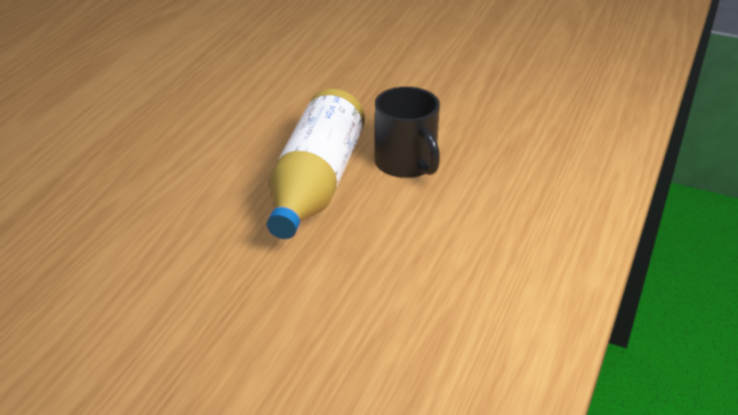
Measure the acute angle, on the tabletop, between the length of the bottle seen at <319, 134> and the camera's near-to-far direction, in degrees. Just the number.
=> 13
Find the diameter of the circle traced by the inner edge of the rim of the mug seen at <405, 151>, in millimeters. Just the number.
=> 63
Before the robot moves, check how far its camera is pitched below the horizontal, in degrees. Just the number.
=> 38
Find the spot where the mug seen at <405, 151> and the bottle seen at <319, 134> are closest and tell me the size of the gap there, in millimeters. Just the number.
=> 17
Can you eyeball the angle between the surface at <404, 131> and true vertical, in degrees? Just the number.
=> 0
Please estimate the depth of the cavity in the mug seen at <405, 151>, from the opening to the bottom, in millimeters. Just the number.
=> 67
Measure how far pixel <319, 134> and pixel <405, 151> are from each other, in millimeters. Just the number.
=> 96
